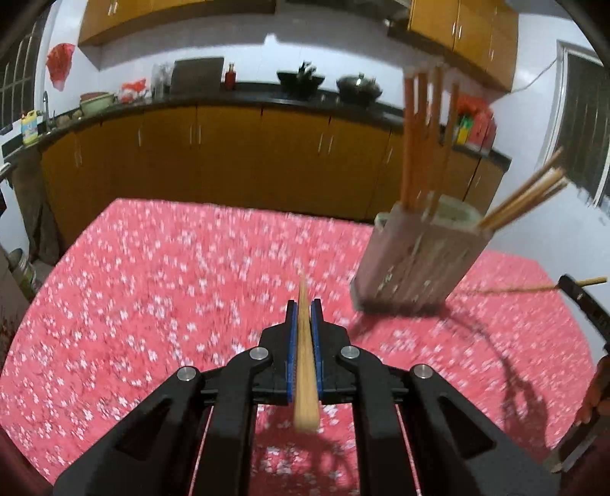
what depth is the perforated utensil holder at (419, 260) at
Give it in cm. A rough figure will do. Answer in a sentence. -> The depth is 22 centimeters.
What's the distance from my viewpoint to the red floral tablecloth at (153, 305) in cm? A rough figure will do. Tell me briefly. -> 23 centimeters or so.
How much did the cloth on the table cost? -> You can't tell what the cloth cost from this photo.
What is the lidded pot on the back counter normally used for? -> Cooking food.
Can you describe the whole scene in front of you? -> You are in a kitchen, facing a table covered with a red cloth with a small white floral pattern, and your black gripper is around a light wooden stick. A container holding more wooden sticks stands on the table, and part of another gripper and a hand are visible at the right edge. Behind the table, brown cabinets and a dark countertop with cookware run along white walls.
